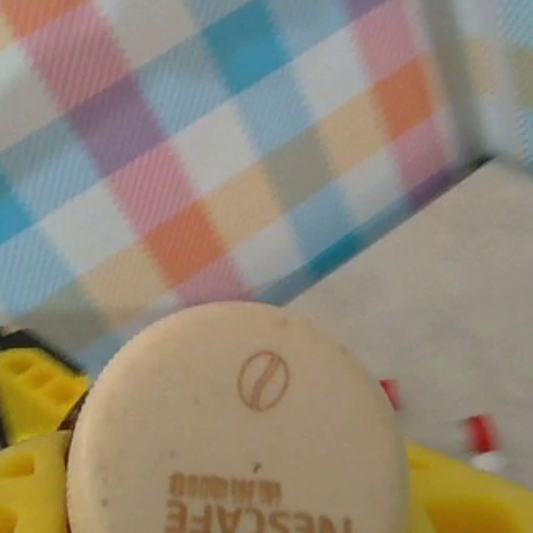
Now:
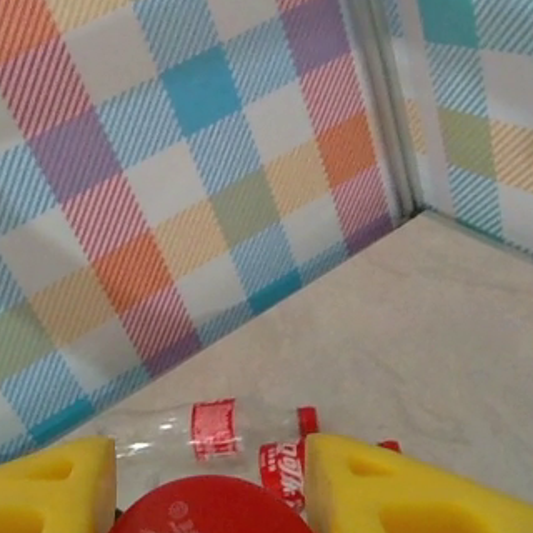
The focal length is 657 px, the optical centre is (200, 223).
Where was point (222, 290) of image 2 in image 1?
[279, 256]
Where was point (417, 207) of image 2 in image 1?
[483, 155]
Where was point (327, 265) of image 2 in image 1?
[388, 223]
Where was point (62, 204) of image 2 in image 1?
[105, 177]
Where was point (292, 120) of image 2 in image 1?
[344, 71]
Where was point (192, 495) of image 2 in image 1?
on the gripper
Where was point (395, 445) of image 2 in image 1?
[485, 419]
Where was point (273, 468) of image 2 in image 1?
hidden
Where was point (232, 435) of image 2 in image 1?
hidden
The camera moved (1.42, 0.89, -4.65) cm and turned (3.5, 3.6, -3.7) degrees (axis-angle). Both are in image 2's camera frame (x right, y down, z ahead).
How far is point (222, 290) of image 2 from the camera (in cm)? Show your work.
Same point in image 1: (279, 256)
Lens distortion: small
With the camera's turn undone = (279, 256) rotated by (-3.5, -3.6, 3.7) degrees = (234, 300)
Disparity in x = 234 - 222 = 12 px
Pixels from centre = 234 - 200 = 34 px
Depth = (focal length * move right - pixels from centre * move ahead) / disparity = (657 * 1.42 - 34 * (-4.65)) / 12 = (932.94 - (-158.1)) / 12 = 1091.04 / 12 = 90.9 cm
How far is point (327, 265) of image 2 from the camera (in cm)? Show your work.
Same point in image 1: (388, 223)
Lens distortion: small
With the camera's turn undone = (388, 223) rotated by (-3.5, -3.6, 3.7) degrees = (343, 274)
Disparity in x = 343 - 327 = 16 px
Pixels from centre = 343 - 200 = 143 px
Depth = (focal length * move right - pixels from centre * move ahead) / disparity = (657 * 1.42 - 143 * (-4.65)) / 16 = (932.94 - (-664.95)) / 16 = 1597.89 / 16 = 99.9 cm
